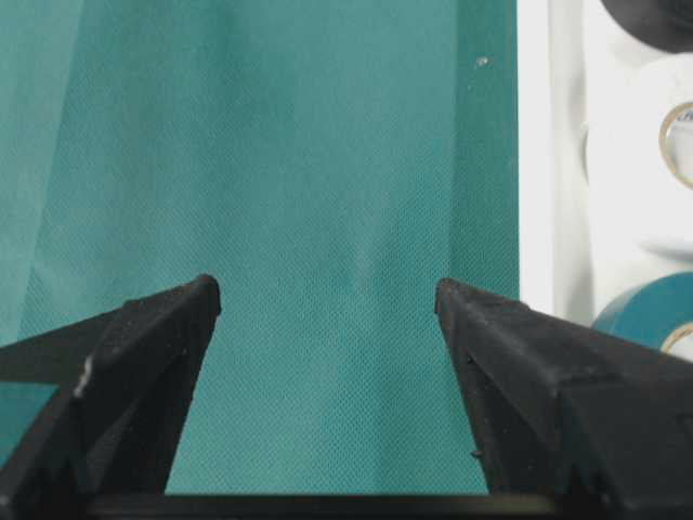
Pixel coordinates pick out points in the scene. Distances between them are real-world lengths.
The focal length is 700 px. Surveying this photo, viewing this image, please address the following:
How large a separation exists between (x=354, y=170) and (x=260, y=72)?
0.171 feet

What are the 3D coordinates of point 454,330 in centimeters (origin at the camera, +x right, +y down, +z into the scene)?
(2.3, 1.3, 14.7)

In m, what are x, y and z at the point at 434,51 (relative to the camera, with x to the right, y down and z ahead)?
(0.036, -0.086, 0.275)

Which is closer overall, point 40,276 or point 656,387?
point 656,387

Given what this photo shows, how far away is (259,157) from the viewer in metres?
0.26

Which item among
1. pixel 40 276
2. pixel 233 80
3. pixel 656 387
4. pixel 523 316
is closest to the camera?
pixel 656 387

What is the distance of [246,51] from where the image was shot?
10.51 inches

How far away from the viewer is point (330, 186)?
0.26 m

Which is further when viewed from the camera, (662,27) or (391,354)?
(662,27)

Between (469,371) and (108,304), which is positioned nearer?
(469,371)

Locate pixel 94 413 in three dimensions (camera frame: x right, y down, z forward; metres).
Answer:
(-0.033, 0.019, 0.094)

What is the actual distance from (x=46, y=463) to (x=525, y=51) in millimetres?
215

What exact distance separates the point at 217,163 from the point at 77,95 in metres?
0.06

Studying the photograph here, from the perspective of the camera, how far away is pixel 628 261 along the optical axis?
259 millimetres

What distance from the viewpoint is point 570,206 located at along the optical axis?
0.26 metres

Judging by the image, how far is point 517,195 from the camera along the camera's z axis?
0.866 feet

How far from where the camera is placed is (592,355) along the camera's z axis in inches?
3.91

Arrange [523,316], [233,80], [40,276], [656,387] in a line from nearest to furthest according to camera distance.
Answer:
[656,387] → [523,316] → [40,276] → [233,80]

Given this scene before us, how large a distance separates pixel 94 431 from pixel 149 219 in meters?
0.16

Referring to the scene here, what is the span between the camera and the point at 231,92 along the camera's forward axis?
0.26 metres

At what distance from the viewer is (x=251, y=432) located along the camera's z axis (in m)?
0.23

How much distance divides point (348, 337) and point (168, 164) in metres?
0.09

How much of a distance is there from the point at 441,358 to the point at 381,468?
4.3 centimetres
